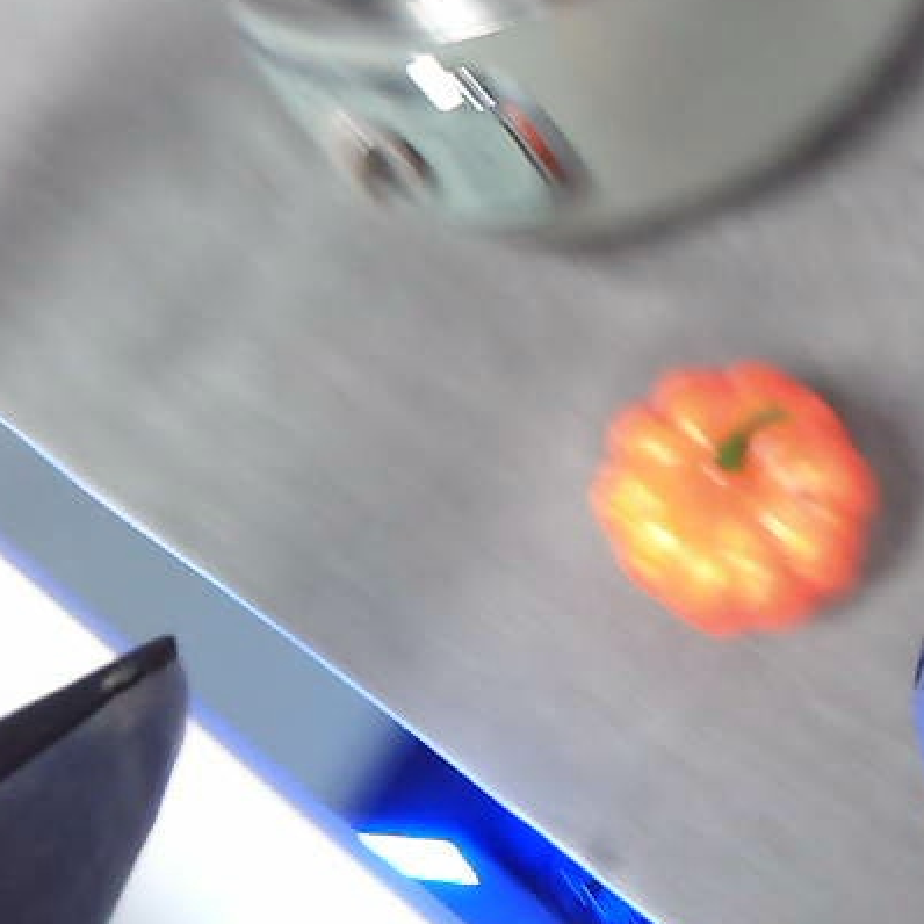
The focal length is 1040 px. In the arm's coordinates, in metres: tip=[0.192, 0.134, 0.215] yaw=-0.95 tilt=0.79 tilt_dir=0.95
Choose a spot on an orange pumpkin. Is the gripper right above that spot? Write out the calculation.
Orange pumpkin: at (734, 491)
Where the gripper would land: (763, 783)
Gap right in the picture ~ 0.004 m
Gap up in the picture ~ 0.076 m
Picture right, in the arm's axes = (cos(yaw), sin(yaw)) = (cos(-0.95), sin(-0.95)) = (0.582, -0.813)
Picture up, in the arm's axes = (-sin(yaw), cos(yaw)) = (0.813, 0.582)
Move = gap right * picture right + gap up * picture up = 0.004 * (0.582, -0.813) + 0.076 * (0.813, 0.582) = (0.064, 0.041) m
New position = tip + move = (0.192, 0.134) + (0.064, 0.041) = (0.256, 0.175) m
Distance to move = sqrt(0.064**2 + 0.041**2) = 0.076 m
Lined up (within 0.02 m)? 0.076 >= 0.02, so no
